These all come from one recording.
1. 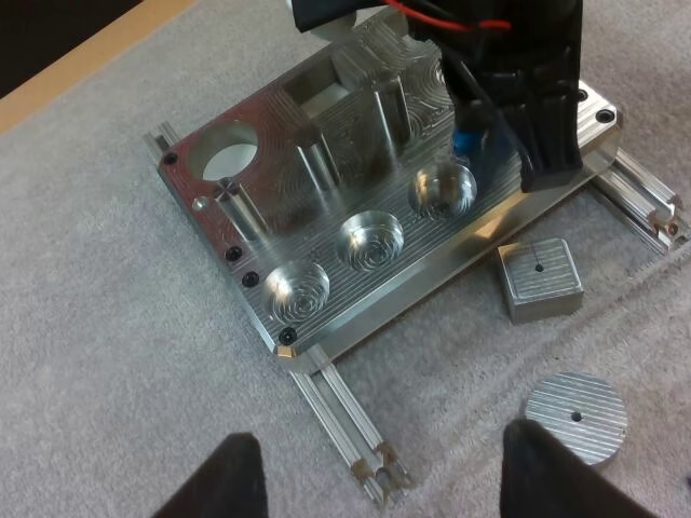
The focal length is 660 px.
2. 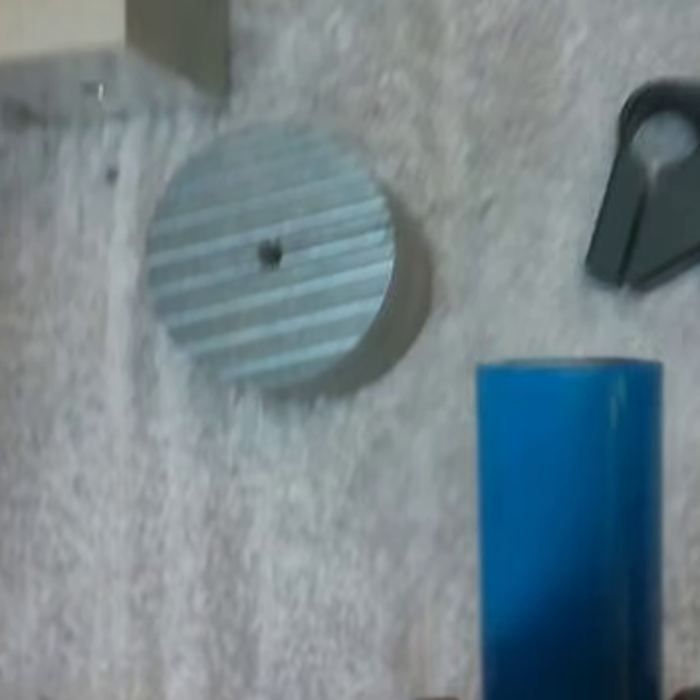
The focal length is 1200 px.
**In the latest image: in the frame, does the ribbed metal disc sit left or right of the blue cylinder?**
Left.

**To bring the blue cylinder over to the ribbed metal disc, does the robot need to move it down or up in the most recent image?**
Up.

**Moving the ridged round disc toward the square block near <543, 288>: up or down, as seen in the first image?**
Up.

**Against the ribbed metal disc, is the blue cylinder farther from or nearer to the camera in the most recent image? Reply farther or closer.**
Closer.

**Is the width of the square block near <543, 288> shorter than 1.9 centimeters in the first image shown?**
No.

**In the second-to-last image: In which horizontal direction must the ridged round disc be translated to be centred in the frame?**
Left.

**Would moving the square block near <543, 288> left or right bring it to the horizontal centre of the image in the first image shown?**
Left.

